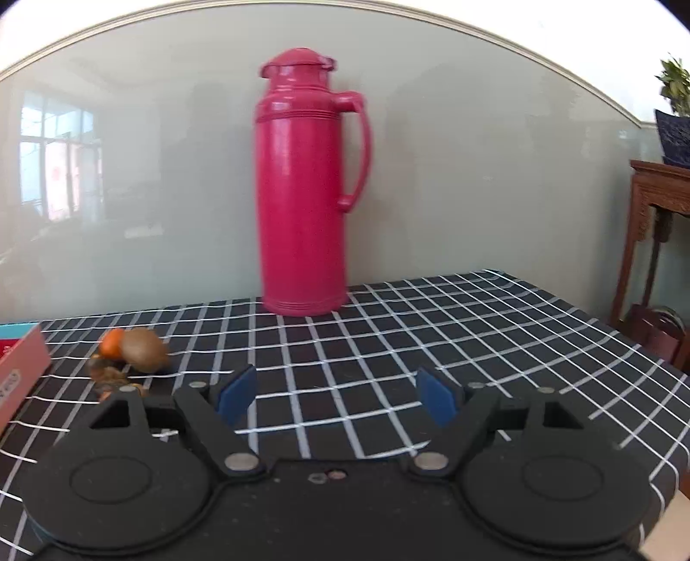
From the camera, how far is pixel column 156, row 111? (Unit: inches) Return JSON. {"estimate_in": 16.0}
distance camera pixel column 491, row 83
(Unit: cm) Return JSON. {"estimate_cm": 51.8}
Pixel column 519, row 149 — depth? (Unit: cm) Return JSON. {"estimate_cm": 58.2}
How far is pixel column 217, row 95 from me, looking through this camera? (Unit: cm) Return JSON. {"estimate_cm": 42.6}
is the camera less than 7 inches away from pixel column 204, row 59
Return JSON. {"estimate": false}
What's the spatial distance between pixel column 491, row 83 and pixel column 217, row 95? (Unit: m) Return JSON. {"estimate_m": 0.548}
